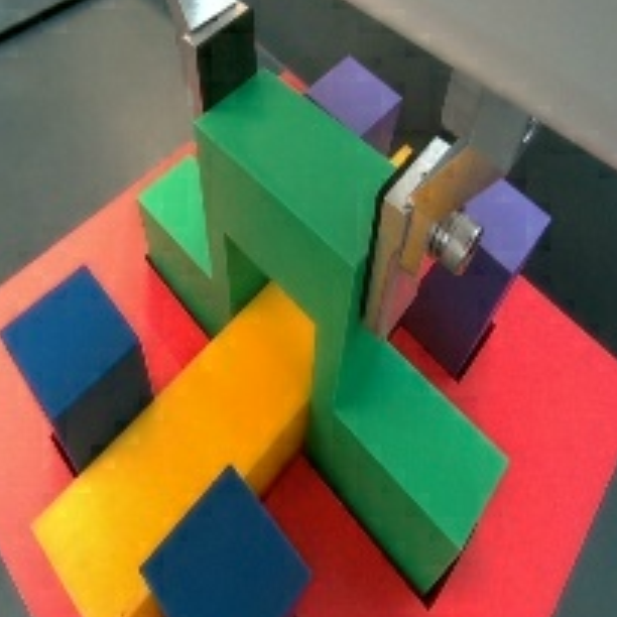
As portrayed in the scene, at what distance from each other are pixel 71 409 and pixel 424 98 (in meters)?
0.27

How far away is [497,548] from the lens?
0.591 feet

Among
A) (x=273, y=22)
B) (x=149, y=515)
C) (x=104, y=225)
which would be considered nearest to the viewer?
(x=149, y=515)

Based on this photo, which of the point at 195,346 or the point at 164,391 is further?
the point at 195,346

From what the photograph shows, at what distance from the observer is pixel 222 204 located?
147 millimetres

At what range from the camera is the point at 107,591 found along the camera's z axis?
13.0cm

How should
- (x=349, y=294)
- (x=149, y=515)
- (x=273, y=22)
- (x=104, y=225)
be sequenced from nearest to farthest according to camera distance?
(x=349, y=294)
(x=149, y=515)
(x=104, y=225)
(x=273, y=22)

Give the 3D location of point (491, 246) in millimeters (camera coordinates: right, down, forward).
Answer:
(65, -16, 172)

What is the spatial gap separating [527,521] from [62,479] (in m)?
0.18

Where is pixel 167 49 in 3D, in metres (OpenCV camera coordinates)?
(-0.114, -0.158, 0.378)

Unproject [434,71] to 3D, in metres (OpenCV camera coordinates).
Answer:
(0.078, -0.111, 0.301)

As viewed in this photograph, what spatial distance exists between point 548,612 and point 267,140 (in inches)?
6.22

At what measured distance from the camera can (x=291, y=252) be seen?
0.13 meters

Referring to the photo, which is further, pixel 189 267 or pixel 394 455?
pixel 189 267

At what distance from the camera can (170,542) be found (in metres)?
0.11

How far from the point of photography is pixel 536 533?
185 mm

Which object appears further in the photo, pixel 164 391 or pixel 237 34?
pixel 164 391

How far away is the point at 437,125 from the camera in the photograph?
0.32 metres

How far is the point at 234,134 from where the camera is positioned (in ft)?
0.44

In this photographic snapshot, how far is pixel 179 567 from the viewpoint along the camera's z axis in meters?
0.11

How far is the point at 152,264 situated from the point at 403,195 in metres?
0.15

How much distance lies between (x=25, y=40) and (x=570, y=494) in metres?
0.43

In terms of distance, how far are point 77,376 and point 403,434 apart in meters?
0.10
